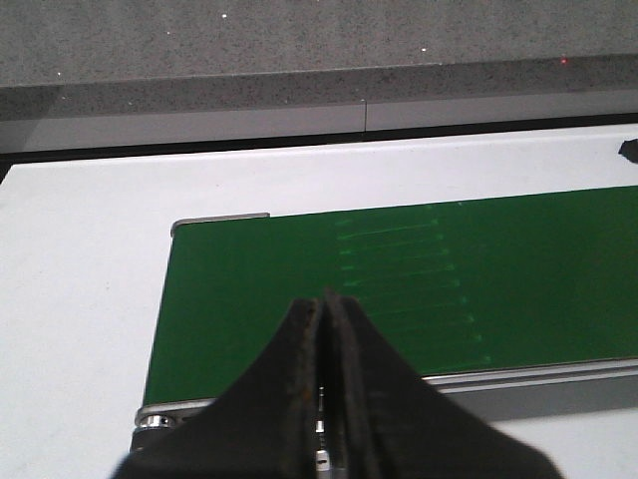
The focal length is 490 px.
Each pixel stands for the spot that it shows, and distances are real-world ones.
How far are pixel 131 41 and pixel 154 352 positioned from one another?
0.405 m

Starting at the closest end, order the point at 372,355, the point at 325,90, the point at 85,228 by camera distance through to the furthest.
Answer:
the point at 372,355 < the point at 85,228 < the point at 325,90

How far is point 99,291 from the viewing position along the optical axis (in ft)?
1.420

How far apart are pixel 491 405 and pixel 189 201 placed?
345 mm

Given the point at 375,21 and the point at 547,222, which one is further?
the point at 375,21

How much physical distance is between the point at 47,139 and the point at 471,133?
494 millimetres

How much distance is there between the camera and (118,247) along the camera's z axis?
47.0 centimetres

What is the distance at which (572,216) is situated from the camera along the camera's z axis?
385 millimetres

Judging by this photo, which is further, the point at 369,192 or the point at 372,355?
the point at 369,192

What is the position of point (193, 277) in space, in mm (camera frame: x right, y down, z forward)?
(-91, 44, 355)

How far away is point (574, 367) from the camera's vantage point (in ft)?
0.974

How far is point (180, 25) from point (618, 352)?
56.0cm

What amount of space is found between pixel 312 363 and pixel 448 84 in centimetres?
49.9

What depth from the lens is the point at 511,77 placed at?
532mm

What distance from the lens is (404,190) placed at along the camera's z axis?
51.8 centimetres

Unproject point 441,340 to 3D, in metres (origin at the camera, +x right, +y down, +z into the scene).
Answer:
(0.077, 0.078, 0.311)

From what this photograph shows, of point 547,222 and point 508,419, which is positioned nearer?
point 508,419

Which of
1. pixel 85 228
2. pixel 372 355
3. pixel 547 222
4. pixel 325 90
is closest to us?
pixel 372 355

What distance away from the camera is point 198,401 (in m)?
0.289

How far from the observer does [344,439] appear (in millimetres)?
84

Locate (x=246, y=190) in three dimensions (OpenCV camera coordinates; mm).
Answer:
(-79, -29, 525)

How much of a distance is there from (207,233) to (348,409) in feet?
1.070

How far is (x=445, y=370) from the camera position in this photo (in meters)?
0.297
